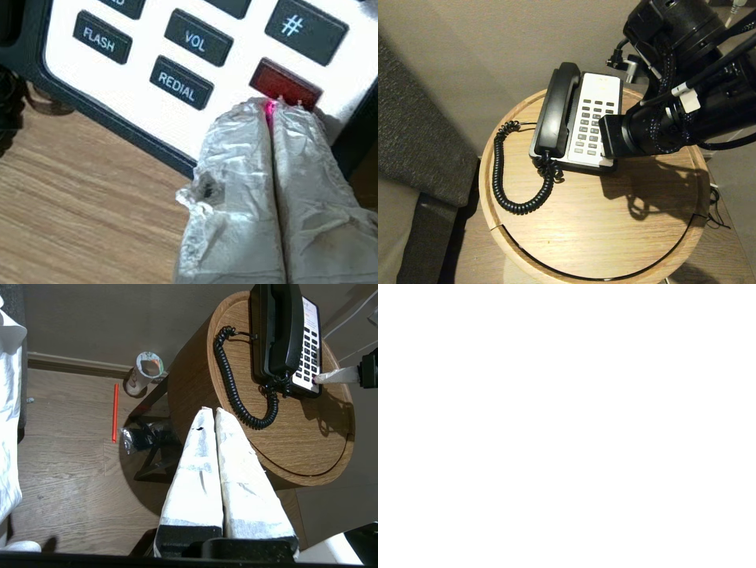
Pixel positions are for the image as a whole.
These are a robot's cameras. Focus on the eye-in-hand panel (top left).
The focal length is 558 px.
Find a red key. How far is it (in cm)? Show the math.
Position in the image: (286, 83)
Opposite edges: (255, 71), (317, 102)
Size in pixels = √((317 - 255)² + (102 - 71)²) = 69 px
Real size ≈ 1.5 cm
Depth = focal length · real size / size in pixels = 558 · 1.5 / 69 = 12.1 cm
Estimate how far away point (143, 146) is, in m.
0.147
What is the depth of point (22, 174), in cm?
20.4
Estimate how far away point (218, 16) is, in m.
0.121
